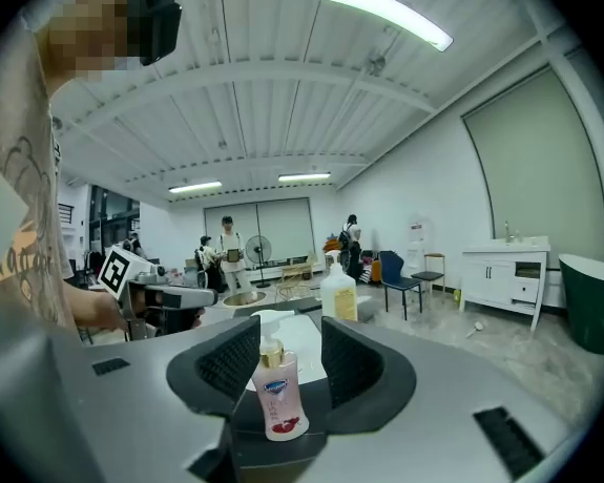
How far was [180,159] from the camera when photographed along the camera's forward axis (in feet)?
7.580

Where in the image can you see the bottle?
(279, 391)

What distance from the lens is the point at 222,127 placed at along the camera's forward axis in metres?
1.893

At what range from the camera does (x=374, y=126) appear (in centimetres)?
238.5

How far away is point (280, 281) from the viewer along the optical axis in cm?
458.8

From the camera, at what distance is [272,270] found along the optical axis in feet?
16.049

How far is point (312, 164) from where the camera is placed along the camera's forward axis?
11.166ft

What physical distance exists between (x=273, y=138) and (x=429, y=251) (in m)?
3.410

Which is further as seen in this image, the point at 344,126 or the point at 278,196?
the point at 278,196

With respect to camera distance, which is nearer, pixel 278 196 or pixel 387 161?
pixel 387 161

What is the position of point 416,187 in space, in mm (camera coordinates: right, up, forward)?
(2156, 1001, 2564)

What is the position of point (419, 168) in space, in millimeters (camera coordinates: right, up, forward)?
(2169, 1319, 2412)

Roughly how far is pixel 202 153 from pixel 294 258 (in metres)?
3.886

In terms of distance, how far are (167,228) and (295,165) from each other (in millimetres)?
4493

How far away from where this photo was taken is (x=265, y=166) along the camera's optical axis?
308.2cm

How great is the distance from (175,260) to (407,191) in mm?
6484

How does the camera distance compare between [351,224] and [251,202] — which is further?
[251,202]

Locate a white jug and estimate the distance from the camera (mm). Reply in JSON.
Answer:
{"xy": [337, 295], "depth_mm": 445}

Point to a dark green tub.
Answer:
(596, 301)

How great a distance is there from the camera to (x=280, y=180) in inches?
137.34
